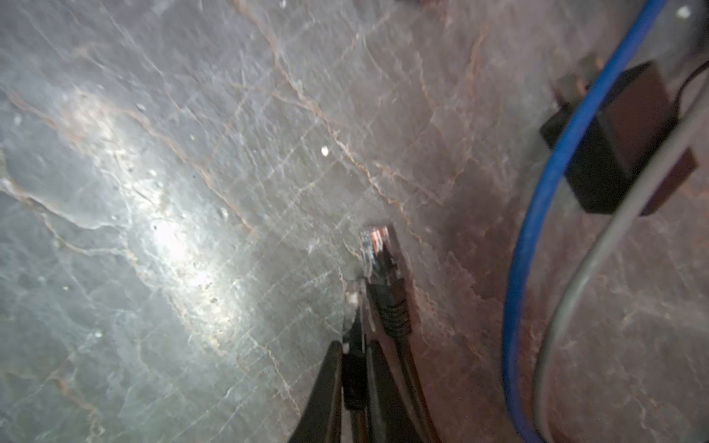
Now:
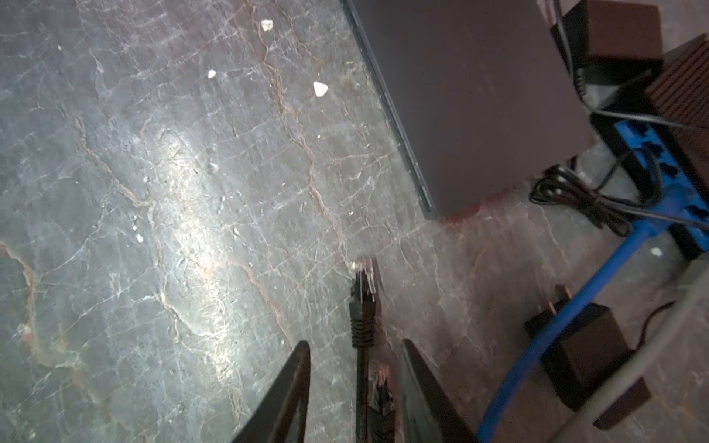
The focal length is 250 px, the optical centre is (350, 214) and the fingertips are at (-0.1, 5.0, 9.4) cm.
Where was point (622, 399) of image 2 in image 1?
[675, 169]
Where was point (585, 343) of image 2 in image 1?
[628, 108]
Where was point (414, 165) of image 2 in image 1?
out of view
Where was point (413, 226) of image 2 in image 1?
[380, 13]
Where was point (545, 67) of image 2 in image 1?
out of view
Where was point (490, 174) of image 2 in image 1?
out of view
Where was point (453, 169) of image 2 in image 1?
out of view
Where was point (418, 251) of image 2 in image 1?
[393, 50]
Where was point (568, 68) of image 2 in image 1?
out of view
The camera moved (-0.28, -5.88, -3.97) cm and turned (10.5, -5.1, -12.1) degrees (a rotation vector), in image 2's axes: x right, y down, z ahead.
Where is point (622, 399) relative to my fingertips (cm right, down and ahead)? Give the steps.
In image 1: (675, 169)
Lens distortion: small
With the camera's turn undone = (675, 169) rotated by (-10.5, 5.1, 12.1) degrees = (744, 294)
Parallax in x = 744 - 622 = 122 px
Pixels from centre = 744 - 350 = 394 px
Depth = (focal length × move right - pixels from centre × move ahead) / parallax = (250 × (-0.28) - 394 × (-3.97)) / 122 = (-70 - (-1564.18)) / 122 = 1494.18 / 122 = 12.2 cm
Right of the camera ≈ 13.4 cm
Down from the camera ≈ 8.5 cm
Offset = (right, down, depth) - fingertips = (13.4, 8.5, 12.2) - (-0.1, 5.0, 9.4) = (13.5, 3.5, 2.8) cm
Is that point where the fingertips would close? no
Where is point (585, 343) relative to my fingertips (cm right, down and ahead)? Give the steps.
In image 1: (628, 108)
Lens distortion: small, but non-square pixels can throw off triangulation
Depth ≈ 13.0 cm
Right of the camera ≈ 12.3 cm
Down from the camera ≈ 6.3 cm
Offset = (right, down, depth) - fingertips = (12.3, 6.3, 13.0) - (-0.1, 5.0, 9.4) = (12.4, 1.3, 3.6) cm
Is that point where the fingertips would close? no
